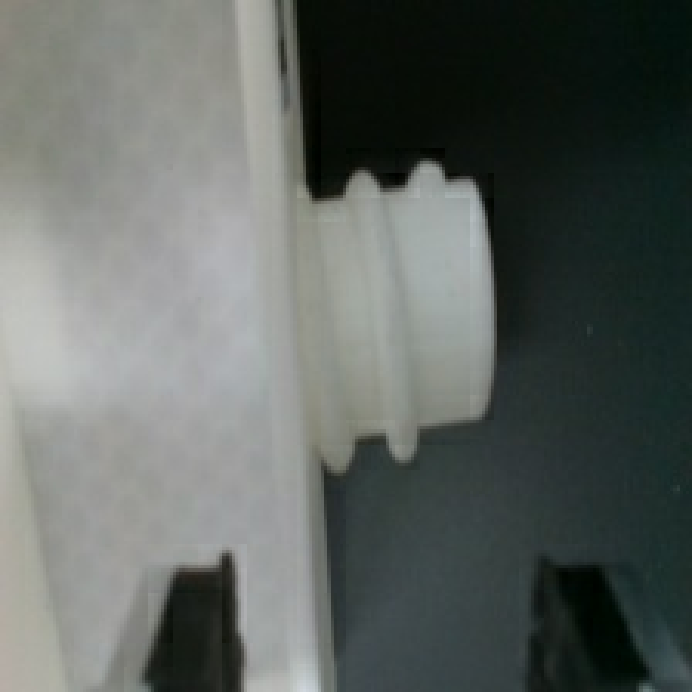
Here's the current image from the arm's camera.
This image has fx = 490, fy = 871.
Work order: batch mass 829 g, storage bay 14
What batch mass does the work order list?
829 g
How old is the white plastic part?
Can't tell from the photo.
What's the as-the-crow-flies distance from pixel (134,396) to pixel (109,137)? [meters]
0.030
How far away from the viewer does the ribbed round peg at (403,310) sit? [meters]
0.066
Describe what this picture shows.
A close, blurry view of a white object with a short threaded neck sticking out to the right over a dark surface, with two dark gripper fingertips at the bottom edge.
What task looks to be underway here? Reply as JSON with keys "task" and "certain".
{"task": "gripper positioned near a white threaded neck, possibly to grasp it or work on it", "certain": false}
